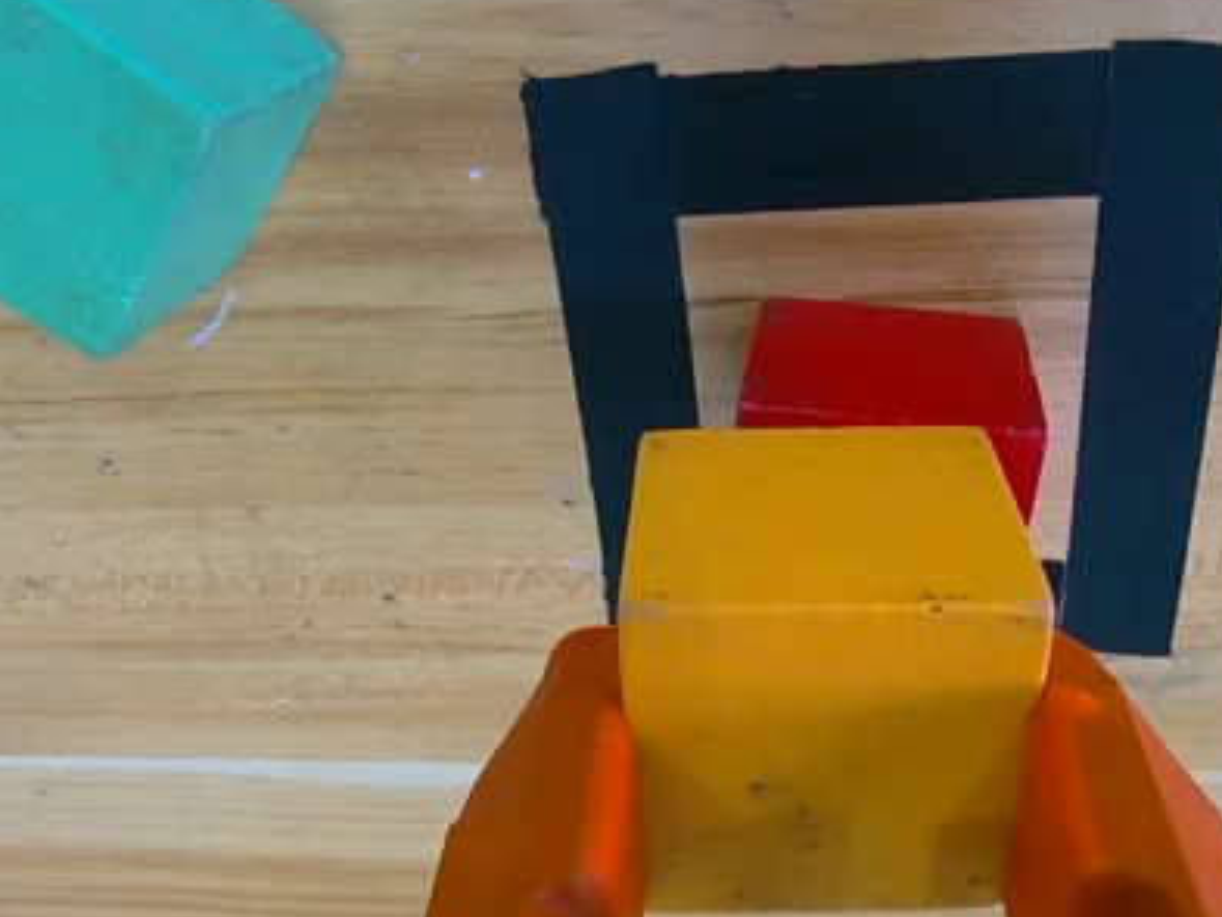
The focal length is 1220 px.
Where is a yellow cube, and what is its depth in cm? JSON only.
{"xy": [831, 672], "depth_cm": 11.9}
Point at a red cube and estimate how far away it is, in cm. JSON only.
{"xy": [893, 377], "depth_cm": 16.8}
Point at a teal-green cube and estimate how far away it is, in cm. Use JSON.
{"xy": [69, 94], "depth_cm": 14.0}
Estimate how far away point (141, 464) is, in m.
0.216
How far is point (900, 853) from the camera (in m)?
0.133
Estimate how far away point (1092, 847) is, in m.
0.104
